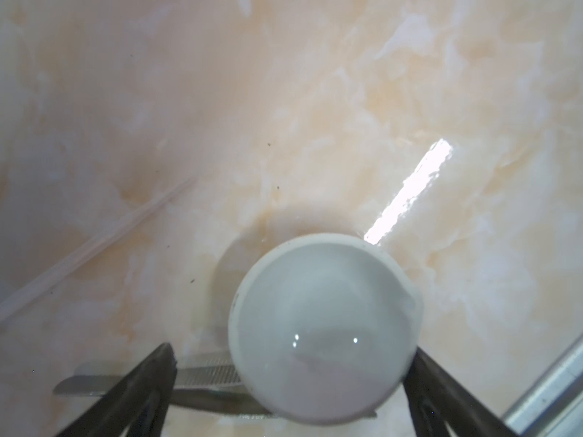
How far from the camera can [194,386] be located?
0.364 ft

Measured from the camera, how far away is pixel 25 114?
9.5 centimetres

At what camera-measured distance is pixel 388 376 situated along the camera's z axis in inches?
3.41

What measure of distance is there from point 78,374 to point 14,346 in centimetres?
3.1

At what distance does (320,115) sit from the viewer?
0.096 metres

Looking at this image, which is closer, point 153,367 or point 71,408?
point 153,367

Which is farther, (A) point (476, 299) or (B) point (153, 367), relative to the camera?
(A) point (476, 299)

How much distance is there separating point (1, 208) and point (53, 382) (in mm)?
77

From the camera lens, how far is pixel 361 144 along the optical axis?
0.320 feet

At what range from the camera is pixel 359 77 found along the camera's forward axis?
0.094 metres

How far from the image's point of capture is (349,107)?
0.096m

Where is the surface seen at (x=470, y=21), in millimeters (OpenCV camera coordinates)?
(66, -68, 92)

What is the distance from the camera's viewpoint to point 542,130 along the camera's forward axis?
3.83 inches

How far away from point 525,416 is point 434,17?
6.47 inches

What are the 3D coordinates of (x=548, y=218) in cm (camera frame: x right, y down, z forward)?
(10.5, 0.0, 10.2)

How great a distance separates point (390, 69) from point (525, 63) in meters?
0.051

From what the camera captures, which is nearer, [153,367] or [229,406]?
[153,367]
